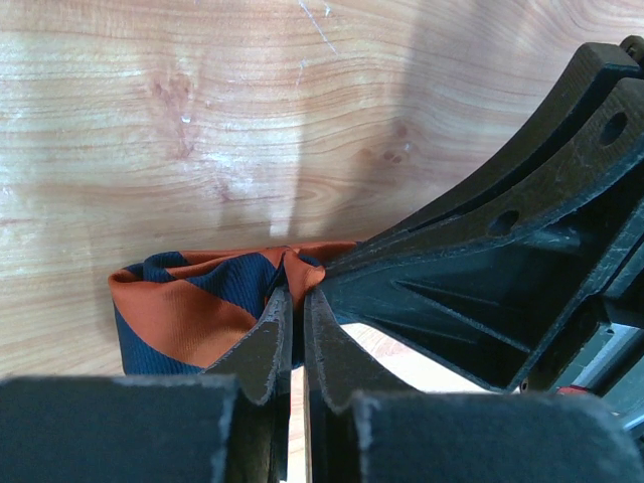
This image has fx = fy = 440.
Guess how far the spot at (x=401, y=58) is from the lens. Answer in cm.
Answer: 16.7
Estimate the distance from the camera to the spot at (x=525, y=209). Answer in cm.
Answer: 11.5
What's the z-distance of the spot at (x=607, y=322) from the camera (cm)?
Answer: 11.1
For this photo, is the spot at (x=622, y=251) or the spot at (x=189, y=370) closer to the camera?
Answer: spot at (x=622, y=251)
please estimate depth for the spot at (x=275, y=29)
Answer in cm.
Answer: 13.8
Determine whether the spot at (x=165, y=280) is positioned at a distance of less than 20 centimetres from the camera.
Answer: yes
